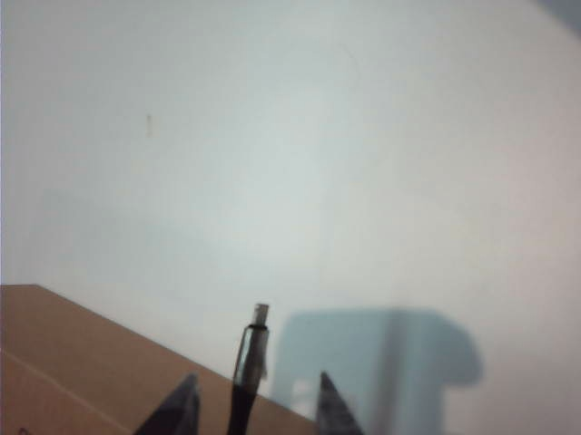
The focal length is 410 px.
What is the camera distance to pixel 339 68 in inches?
8.17

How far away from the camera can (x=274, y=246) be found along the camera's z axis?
0.208 metres

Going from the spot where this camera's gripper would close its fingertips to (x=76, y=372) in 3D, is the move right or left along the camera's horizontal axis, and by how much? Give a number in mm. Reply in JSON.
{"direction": "left", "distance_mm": 80}

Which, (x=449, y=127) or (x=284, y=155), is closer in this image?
(x=449, y=127)

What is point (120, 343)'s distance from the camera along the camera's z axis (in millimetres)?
209

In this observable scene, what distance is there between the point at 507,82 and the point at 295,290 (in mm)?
131

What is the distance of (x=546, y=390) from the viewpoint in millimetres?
154

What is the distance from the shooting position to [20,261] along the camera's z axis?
281mm

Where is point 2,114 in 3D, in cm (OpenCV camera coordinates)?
(-22.4, -7.9, 31.3)

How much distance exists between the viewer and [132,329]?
235 millimetres

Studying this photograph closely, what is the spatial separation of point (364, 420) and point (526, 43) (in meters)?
0.175

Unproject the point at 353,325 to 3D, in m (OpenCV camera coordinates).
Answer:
(0.025, 0.048, 0.186)

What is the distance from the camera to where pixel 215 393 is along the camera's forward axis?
7.33 inches

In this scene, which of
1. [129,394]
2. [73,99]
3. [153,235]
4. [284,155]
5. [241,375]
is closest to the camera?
[241,375]

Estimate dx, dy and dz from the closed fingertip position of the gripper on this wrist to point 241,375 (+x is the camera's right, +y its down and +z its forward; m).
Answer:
(-0.008, 0.010, 0.030)

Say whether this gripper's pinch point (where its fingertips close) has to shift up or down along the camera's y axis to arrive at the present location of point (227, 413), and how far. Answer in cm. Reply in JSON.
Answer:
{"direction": "down", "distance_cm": 4.3}

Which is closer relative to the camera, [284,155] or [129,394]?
[129,394]

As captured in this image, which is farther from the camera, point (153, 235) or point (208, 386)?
point (153, 235)

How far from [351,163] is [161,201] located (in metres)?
0.115

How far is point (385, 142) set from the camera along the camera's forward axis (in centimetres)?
19.2

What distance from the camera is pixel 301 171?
8.17 inches

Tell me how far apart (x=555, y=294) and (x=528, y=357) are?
0.086 feet

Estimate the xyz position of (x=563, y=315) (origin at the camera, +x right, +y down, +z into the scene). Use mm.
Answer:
(100, 37, 156)

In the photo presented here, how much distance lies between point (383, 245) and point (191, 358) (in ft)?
0.385

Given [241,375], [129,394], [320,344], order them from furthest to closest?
1. [320,344]
2. [129,394]
3. [241,375]

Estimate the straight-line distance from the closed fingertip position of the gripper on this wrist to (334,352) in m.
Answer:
0.099

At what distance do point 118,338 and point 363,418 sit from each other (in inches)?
5.03
